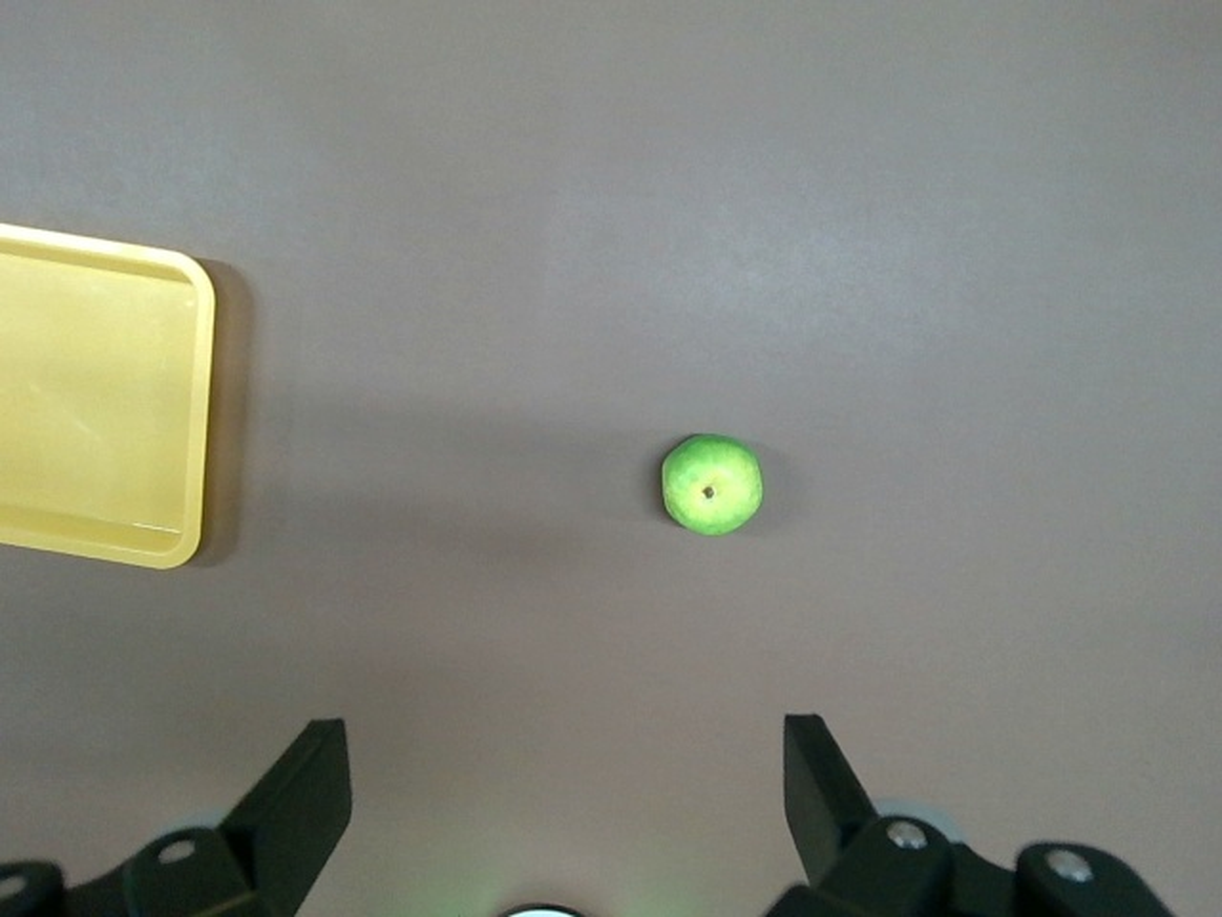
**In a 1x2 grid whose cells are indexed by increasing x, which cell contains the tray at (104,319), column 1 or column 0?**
Column 0

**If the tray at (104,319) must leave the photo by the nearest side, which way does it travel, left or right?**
Left

